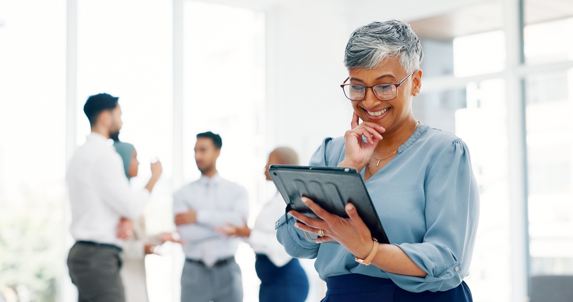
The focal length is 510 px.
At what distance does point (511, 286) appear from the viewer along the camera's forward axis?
16.5 feet

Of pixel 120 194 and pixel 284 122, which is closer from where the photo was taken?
pixel 120 194

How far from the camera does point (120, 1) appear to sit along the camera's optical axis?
507cm

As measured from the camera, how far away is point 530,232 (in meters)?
4.94

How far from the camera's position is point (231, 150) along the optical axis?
5805 millimetres

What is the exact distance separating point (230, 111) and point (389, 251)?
489 centimetres

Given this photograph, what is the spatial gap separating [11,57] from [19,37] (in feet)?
0.65

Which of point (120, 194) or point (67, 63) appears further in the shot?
point (67, 63)

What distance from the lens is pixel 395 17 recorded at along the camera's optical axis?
6.14 metres

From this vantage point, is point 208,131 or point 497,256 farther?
point 497,256

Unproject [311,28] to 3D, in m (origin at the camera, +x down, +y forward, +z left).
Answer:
(-1.48, 6.17, -0.30)

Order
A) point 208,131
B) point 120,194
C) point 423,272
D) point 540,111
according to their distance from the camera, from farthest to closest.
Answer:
point 540,111 → point 208,131 → point 120,194 → point 423,272

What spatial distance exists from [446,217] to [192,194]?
9.97ft

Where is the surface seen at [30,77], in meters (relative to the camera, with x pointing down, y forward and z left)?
(-0.65, 4.51, 2.26)

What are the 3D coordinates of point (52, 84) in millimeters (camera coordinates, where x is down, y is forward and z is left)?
(-603, 4641, 2130)

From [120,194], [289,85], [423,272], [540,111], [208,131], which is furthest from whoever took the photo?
[289,85]

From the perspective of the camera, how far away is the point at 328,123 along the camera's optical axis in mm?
6281

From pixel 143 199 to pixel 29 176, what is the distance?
1727 millimetres

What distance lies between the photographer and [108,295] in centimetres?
303

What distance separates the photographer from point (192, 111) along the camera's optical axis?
551cm

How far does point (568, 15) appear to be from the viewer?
15.4 feet

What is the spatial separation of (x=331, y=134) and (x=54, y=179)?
324cm

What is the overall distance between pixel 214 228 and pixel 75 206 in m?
1.00
